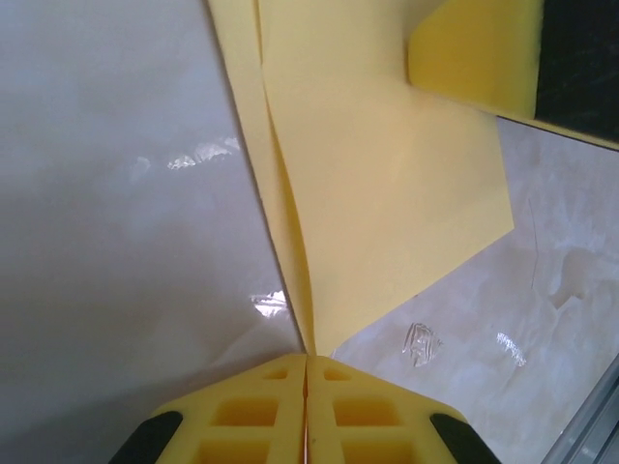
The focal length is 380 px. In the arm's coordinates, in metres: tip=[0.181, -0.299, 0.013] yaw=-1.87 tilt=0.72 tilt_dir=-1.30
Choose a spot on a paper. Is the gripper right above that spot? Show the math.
Paper: at (388, 168)
Where the gripper would land: (298, 369)
Error right in the image ≈ 0.029 m
Error up in the image ≈ 0.051 m
Image right, in the arm's axes = (cos(yaw), sin(yaw)) = (cos(-1.87), sin(-1.87)) = (-0.295, -0.956)
Image up, in the arm's axes = (-sin(yaw), cos(yaw)) = (0.956, -0.295)
Move = error right × image right + error up × image up = 0.029 × (-0.295, -0.956) + 0.051 × (0.956, -0.295) = (0.040, -0.043) m
New position = tip + move = (0.181, -0.299) + (0.040, -0.043) = (0.221, -0.342) m
Distance to move = √(0.040² + (-0.043)²) = 0.059 m
Lined up (within 0.02 m)? 0.059 ≥ 0.02, so no
